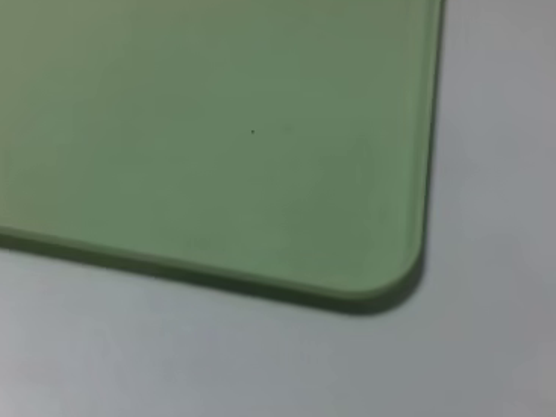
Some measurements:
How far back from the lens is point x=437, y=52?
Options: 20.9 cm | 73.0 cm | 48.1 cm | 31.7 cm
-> 48.1 cm
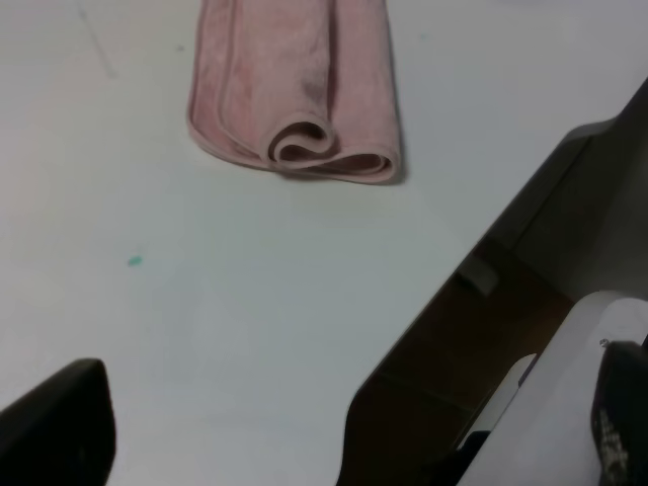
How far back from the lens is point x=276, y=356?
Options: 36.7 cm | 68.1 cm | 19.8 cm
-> 36.7 cm
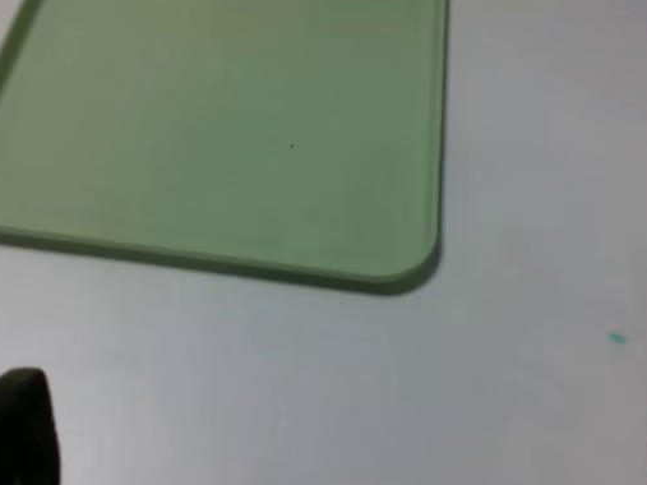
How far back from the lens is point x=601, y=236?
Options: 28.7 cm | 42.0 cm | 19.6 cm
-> 42.0 cm
